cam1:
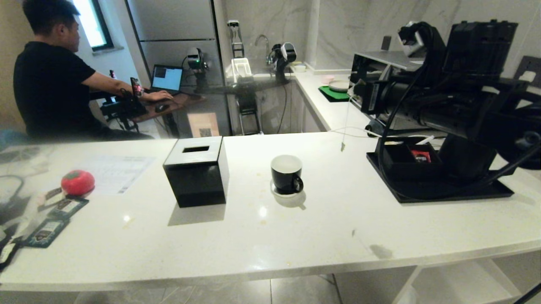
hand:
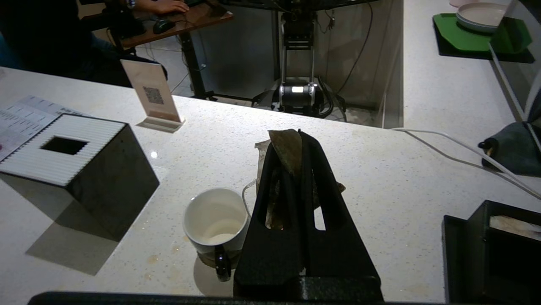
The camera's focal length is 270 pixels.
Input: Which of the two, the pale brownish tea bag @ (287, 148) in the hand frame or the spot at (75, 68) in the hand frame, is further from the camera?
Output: The spot at (75, 68) in the hand frame
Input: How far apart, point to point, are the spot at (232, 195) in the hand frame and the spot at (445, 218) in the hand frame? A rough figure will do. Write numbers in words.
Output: Thirty-three centimetres
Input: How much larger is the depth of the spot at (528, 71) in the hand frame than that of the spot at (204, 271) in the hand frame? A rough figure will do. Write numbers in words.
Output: Sixteen centimetres
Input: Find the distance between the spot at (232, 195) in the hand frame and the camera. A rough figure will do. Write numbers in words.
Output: Thirty-nine centimetres
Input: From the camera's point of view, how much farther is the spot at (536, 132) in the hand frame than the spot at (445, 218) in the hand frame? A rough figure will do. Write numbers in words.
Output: Nine centimetres
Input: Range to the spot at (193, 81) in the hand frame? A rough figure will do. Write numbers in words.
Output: One hundred seventy-one centimetres
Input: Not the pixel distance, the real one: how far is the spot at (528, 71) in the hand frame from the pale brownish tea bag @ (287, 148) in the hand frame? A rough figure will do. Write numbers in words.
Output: Seventy-five centimetres
